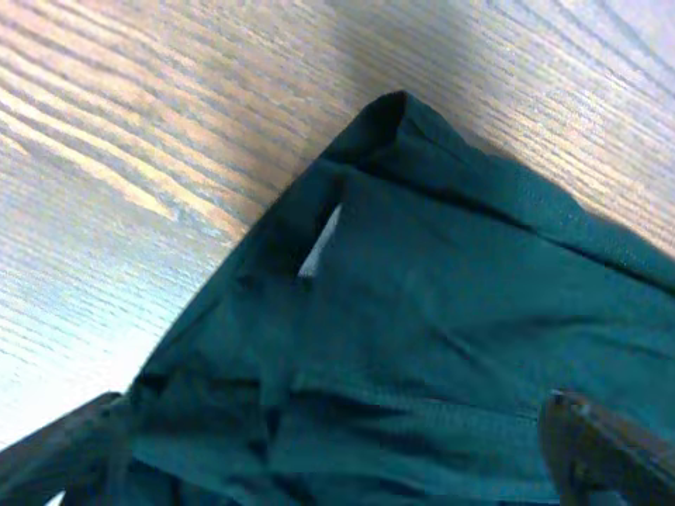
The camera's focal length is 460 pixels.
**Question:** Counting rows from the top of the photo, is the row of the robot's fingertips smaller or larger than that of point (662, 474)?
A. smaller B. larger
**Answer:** A

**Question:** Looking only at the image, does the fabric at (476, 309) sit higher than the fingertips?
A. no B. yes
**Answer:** B

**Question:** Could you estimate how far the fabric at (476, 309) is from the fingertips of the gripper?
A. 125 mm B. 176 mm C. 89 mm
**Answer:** B

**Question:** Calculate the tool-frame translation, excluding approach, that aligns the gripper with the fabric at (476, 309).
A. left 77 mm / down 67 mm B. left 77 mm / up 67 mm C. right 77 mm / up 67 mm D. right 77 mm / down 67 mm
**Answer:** D

